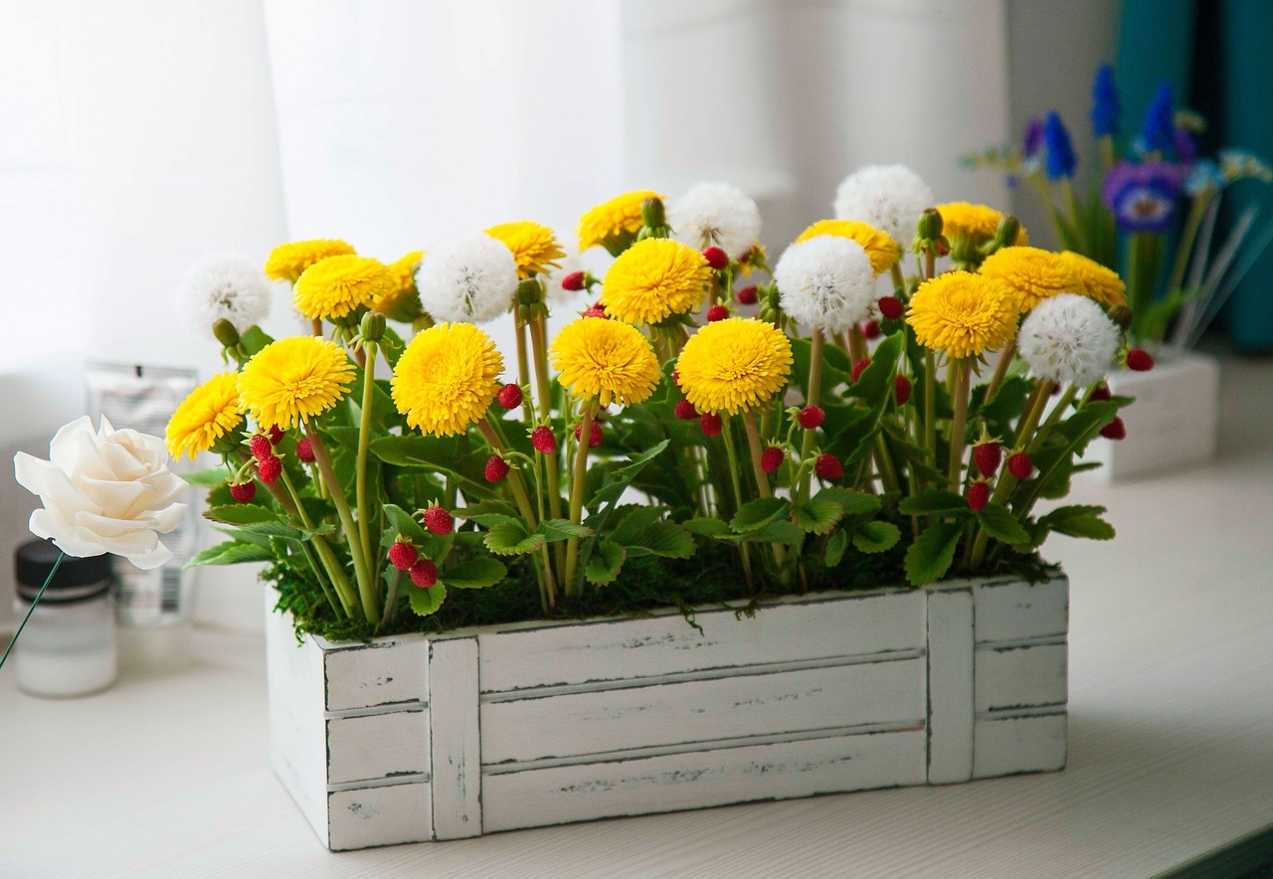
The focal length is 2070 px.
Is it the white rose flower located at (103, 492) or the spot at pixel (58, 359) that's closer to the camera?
the white rose flower located at (103, 492)
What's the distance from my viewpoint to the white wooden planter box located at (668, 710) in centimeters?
about 82.2 centimetres
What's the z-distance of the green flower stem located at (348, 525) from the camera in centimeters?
about 78.7 centimetres
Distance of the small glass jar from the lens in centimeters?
about 94.9 centimetres
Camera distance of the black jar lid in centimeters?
about 93.6 centimetres
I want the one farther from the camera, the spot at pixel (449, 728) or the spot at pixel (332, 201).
the spot at pixel (332, 201)
